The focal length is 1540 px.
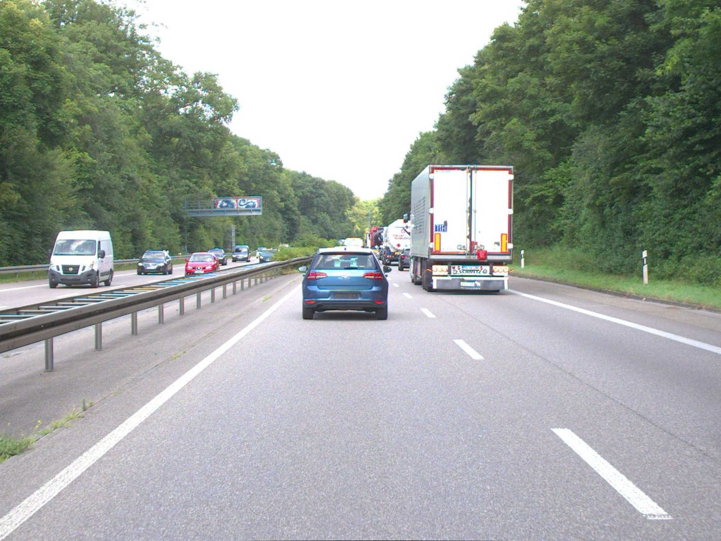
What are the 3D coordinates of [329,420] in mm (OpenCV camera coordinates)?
(-268, 1277, 13243)

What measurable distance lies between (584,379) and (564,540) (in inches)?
370

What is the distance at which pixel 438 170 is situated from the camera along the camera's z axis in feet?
153

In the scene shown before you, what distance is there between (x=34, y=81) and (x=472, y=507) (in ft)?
211

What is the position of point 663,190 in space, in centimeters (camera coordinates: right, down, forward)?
(1070, -280, 5435)

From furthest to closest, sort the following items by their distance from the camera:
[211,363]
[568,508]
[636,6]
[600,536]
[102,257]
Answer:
[102,257], [636,6], [211,363], [568,508], [600,536]

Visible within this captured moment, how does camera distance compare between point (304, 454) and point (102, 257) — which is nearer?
point (304, 454)

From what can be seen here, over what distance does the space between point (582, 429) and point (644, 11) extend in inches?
1814

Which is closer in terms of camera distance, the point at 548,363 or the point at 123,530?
the point at 123,530

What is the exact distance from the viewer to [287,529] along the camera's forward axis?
8242 mm

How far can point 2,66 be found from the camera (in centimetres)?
6980

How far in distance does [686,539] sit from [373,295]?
2157 cm

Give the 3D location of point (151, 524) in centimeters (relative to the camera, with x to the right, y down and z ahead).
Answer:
(-113, 136, 832)

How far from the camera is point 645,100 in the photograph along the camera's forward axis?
184 feet

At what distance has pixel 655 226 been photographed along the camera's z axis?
57069 mm

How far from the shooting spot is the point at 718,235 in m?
50.4

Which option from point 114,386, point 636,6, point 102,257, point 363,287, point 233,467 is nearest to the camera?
point 233,467

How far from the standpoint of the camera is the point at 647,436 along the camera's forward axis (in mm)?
12337

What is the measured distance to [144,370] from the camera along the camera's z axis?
60.6 ft

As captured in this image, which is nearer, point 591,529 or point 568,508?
point 591,529

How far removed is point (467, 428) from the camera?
1266 centimetres

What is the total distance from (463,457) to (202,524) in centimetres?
303

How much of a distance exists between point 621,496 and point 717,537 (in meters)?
1.23
